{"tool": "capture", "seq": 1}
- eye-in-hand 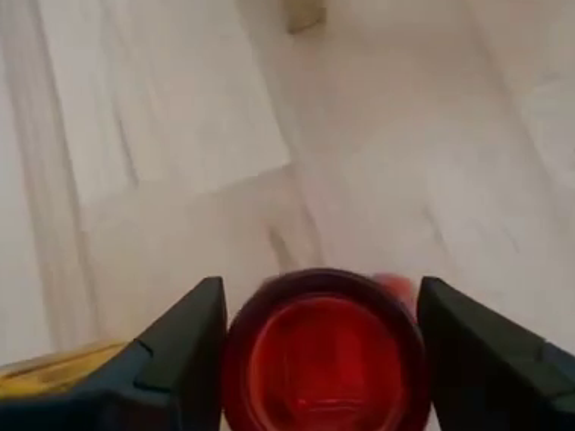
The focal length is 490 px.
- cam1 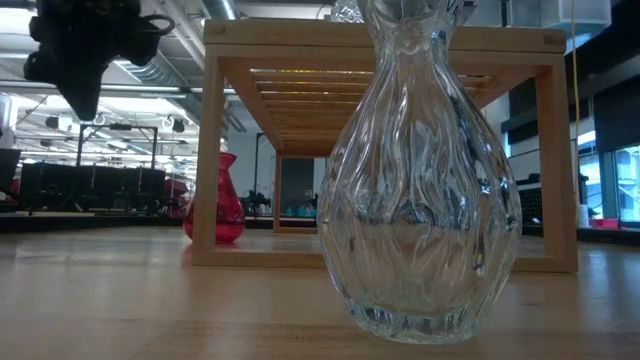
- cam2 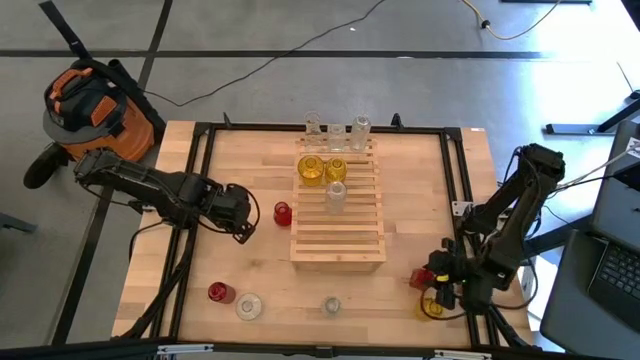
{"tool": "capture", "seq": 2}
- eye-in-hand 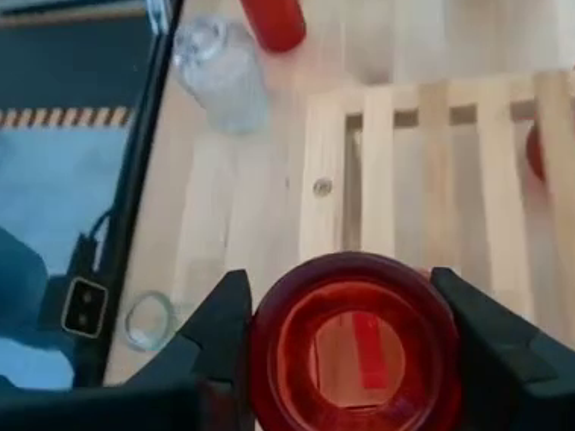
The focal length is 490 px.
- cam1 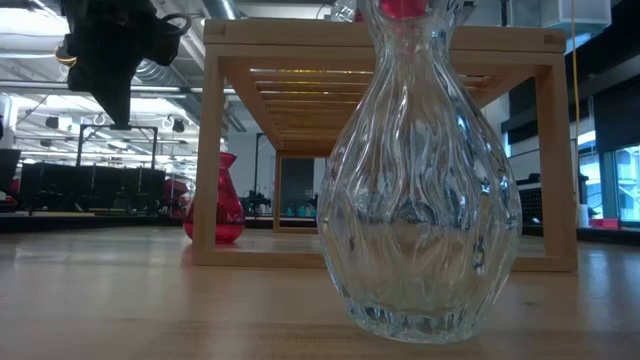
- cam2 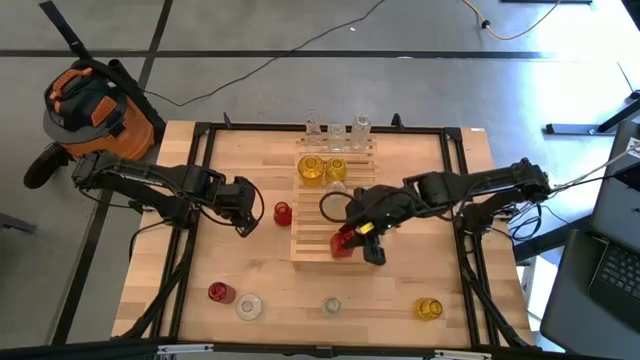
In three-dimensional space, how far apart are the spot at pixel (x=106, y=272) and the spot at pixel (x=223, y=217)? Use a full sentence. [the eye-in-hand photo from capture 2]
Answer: The spot at pixel (x=106, y=272) and the spot at pixel (x=223, y=217) are 11.5 centimeters apart.
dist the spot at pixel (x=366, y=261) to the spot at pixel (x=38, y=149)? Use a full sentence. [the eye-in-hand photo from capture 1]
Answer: distance from the spot at pixel (x=366, y=261) to the spot at pixel (x=38, y=149) is roughly 16.4 centimeters
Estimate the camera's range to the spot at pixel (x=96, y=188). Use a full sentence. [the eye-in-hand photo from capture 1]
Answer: The scene depth at the spot at pixel (x=96, y=188) is 22.7 centimeters.
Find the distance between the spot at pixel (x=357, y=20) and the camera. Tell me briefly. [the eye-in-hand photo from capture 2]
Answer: The spot at pixel (x=357, y=20) sits 49.9 centimeters from the camera.
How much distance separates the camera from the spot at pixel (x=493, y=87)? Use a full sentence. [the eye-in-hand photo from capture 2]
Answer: Looking through the camera, the spot at pixel (x=493, y=87) is about 24.7 centimeters away.
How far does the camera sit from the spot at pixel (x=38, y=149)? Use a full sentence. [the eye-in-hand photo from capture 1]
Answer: The spot at pixel (x=38, y=149) lies at roughly 23.7 centimeters from the camera.
